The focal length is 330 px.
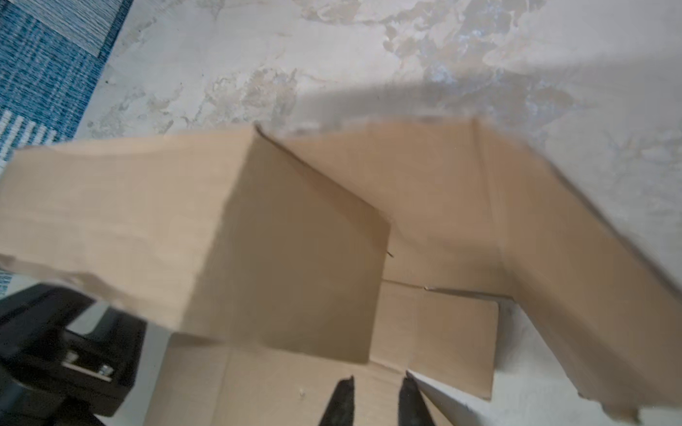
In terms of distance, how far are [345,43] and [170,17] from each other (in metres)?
0.34

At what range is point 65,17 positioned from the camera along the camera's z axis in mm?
596

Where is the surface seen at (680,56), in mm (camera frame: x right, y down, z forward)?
(190, -82, 163)

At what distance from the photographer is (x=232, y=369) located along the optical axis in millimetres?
258

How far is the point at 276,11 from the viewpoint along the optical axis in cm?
37.1

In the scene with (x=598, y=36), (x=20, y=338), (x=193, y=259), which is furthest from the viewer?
(x=598, y=36)

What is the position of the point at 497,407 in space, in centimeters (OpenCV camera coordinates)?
(8.3, 9.6, 16.5)

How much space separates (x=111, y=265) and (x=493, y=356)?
17.6cm

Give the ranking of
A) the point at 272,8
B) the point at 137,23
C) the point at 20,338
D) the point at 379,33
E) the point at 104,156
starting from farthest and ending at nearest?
the point at 137,23 > the point at 272,8 > the point at 379,33 > the point at 20,338 > the point at 104,156

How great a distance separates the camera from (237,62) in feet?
1.25

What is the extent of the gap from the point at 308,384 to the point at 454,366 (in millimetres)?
99

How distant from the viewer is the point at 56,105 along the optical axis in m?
0.60

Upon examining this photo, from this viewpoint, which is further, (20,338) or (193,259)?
(20,338)

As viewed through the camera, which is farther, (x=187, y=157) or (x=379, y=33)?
(x=379, y=33)

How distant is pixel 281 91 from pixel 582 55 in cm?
25.0

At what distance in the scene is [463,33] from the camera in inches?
9.44

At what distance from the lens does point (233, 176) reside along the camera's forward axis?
7.2 cm

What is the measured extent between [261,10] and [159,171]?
36.6cm

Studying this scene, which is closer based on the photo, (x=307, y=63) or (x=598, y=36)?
(x=598, y=36)

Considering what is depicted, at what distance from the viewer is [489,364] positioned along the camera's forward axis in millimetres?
172

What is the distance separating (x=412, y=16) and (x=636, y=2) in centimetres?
15.3

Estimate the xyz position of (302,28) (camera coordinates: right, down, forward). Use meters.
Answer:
(-0.037, -0.175, 0.339)

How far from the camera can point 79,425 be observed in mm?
162
